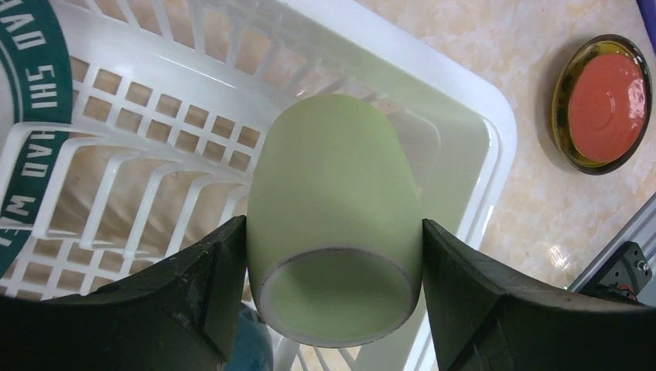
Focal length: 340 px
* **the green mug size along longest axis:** 113mm
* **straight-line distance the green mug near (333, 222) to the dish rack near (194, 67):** 190mm
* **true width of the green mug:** 65mm
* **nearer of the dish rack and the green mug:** the green mug
